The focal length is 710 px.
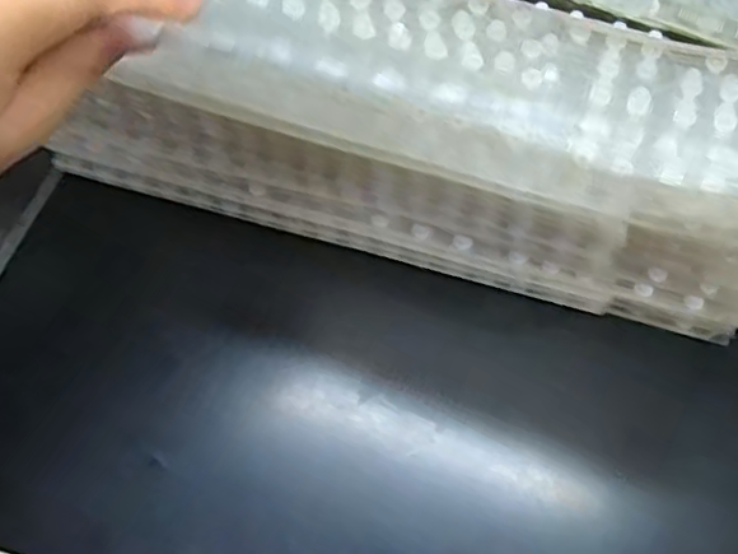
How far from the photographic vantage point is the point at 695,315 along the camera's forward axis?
37.0 centimetres

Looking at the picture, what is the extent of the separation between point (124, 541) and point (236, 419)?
76mm

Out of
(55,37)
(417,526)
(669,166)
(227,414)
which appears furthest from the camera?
(227,414)

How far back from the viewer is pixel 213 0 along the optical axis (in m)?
0.386

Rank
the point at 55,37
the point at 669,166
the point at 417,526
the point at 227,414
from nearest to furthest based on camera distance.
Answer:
the point at 55,37, the point at 669,166, the point at 417,526, the point at 227,414

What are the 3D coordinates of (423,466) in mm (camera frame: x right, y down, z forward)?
(29, 98, 367)

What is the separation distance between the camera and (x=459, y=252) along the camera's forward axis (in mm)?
398

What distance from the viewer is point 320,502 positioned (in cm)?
36.4

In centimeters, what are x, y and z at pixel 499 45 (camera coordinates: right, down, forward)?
(6.8, -11.9, 36.4)

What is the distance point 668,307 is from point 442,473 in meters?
0.153

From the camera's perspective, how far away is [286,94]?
1.199ft

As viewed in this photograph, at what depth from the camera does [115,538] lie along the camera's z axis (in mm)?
367

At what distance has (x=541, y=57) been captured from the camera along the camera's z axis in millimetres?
358

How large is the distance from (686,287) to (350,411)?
194mm

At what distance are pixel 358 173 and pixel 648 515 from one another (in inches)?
9.21

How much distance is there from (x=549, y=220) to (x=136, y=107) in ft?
0.784

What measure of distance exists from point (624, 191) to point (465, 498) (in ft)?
0.568

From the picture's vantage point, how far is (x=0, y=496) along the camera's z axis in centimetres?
38.1

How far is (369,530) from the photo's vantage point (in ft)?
1.173

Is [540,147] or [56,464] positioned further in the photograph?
[56,464]

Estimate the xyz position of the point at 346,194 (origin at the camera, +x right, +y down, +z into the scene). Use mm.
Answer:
(-10, -45, 395)

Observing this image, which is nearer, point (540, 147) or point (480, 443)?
point (540, 147)

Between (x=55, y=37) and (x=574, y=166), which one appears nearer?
(x=55, y=37)
